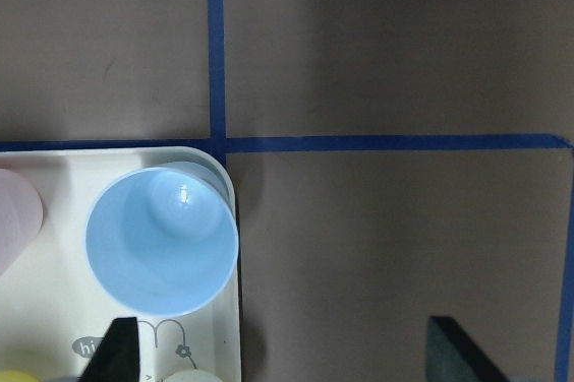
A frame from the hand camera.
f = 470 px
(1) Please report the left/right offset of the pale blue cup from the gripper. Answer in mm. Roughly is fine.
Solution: left by 73 millimeters
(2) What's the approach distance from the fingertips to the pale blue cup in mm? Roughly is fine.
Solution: 154 millimeters
